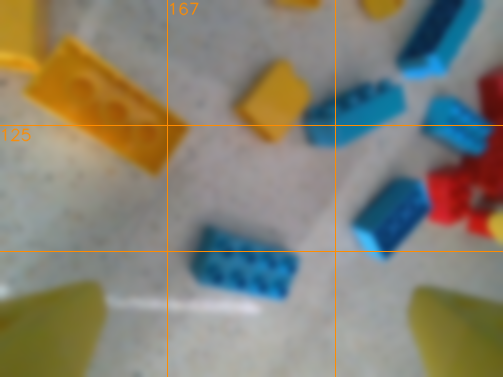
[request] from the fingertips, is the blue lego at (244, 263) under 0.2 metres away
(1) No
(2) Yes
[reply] 2
